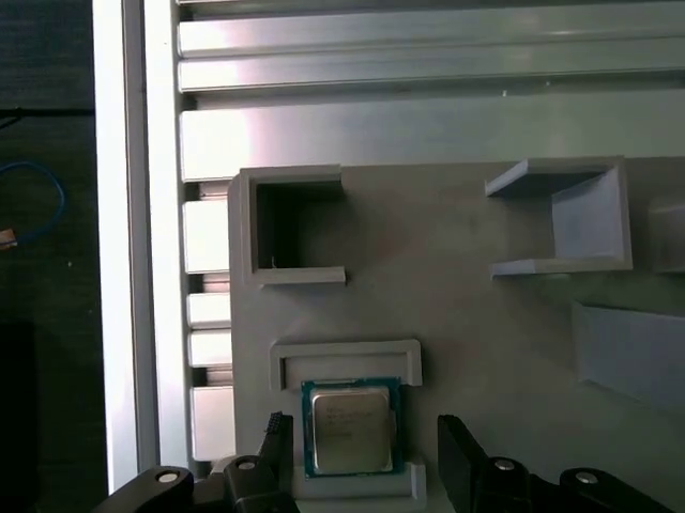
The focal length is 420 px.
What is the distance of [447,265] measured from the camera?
0.175m

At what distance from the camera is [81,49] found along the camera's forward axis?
1046 millimetres

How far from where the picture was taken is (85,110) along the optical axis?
39.96 inches

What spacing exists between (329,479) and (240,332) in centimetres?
6.7

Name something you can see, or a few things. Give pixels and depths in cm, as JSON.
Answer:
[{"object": "grey moulded plastic holder tray", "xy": [481, 322], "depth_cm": 17.4}, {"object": "small square cpu", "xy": [348, 429], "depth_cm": 15.9}]

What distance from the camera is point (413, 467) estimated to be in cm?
16.1

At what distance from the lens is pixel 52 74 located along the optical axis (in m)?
1.044

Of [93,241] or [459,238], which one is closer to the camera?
[459,238]

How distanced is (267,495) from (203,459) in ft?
0.350

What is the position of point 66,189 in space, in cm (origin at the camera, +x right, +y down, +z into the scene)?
(-68.3, -17.9, 103.6)

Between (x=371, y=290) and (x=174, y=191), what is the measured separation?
0.311ft

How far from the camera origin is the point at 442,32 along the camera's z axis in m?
0.185

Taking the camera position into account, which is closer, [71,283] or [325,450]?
[325,450]

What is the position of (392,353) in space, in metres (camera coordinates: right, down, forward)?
(0.019, 0.035, 0.164)

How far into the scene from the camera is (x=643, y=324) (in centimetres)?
13.7

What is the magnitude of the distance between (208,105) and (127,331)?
0.344 ft

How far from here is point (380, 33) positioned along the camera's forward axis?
0.185m

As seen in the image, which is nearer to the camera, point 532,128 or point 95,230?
point 532,128
